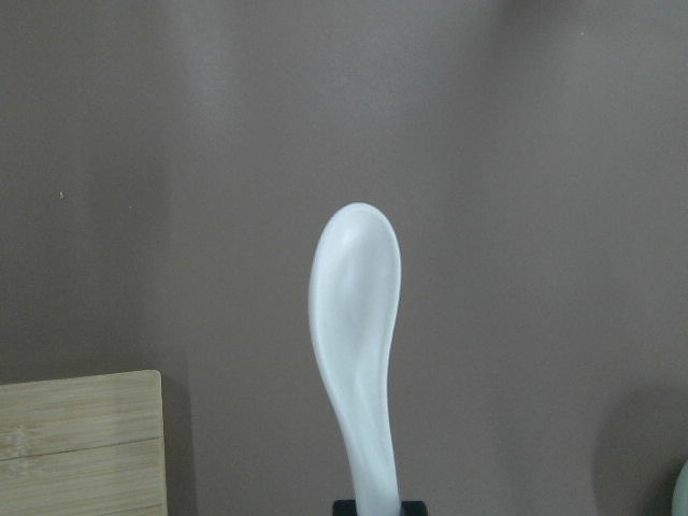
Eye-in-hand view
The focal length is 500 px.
The camera sees pixel (590, 102) at a depth of 40 centimetres.
The distance between the lens and pixel (672, 491) is 34 centimetres.
Of pixel (411, 411) and pixel (660, 152), the lower depth value goes to pixel (411, 411).
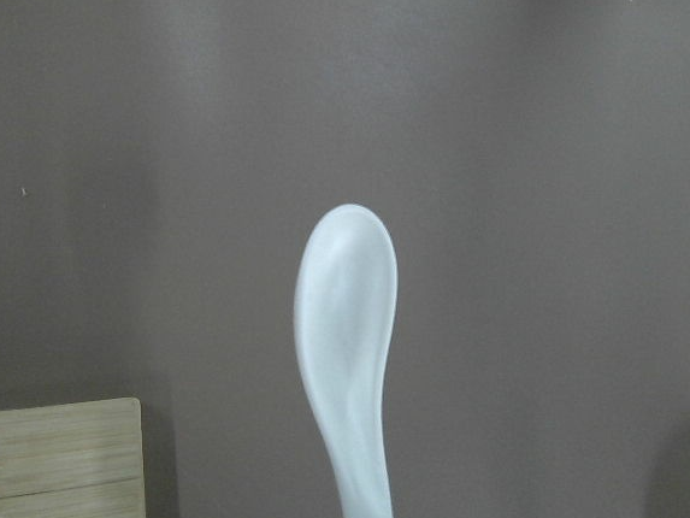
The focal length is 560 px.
The camera sees pixel (634, 443) at a depth of 32 centimetres.
The distance between the lens and pixel (230, 101) is 30 centimetres.
Of pixel (107, 459) and pixel (575, 472), the lower depth value goes to pixel (107, 459).
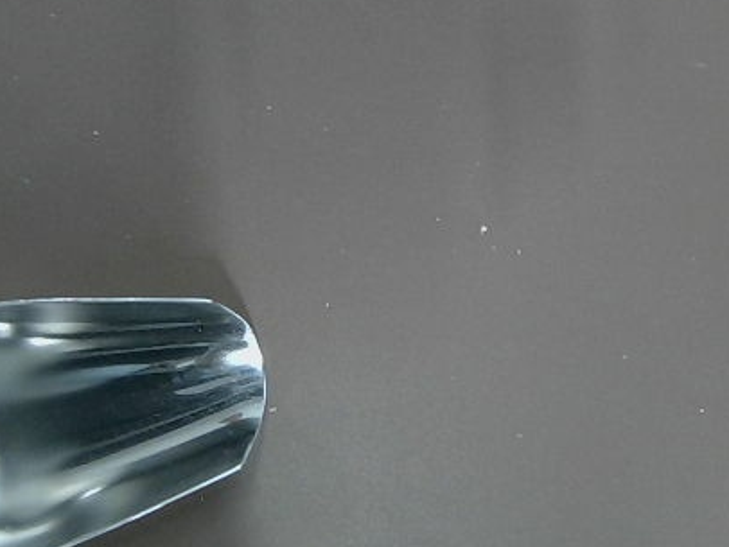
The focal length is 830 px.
The camera sees pixel (99, 445) at a depth of 32 centimetres.
The distance between the lens and pixel (659, 391) is 34 centimetres.
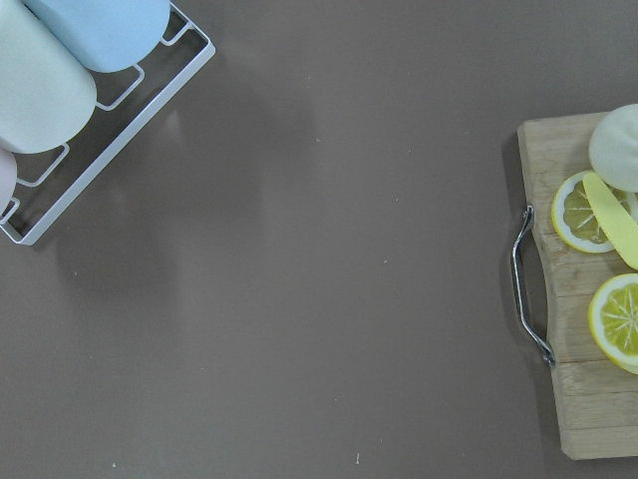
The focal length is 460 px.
The camera sees pixel (442, 215) at a depth of 35 centimetres.
The distance between the lens and pixel (122, 324) is 37 centimetres.
